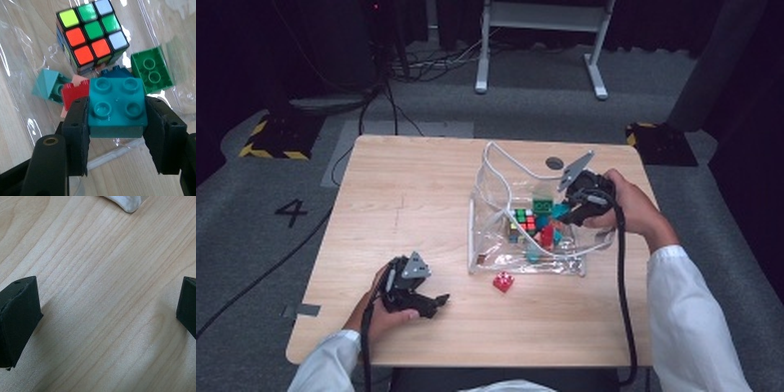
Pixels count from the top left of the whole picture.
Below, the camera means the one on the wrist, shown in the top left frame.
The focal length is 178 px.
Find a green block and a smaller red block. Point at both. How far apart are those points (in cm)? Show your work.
Green block: at (152, 70), depth ≈ 19.5 cm
Smaller red block: at (72, 90), depth ≈ 15.5 cm
Difference in the image plane ≈ 8.4 cm
Depth difference = 19.5 - 15.5 = 4.0 cm
Straight-line distance = √(difference in the image plane² + depth difference²) = √(8.4² + 4.0²) = 9.3 cm
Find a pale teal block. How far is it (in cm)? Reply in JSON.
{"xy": [46, 84], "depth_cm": 18.6}
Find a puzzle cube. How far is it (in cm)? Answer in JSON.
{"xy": [92, 34], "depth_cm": 16.7}
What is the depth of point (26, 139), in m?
0.203
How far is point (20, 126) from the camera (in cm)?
20.3
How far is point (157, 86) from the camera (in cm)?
19.1
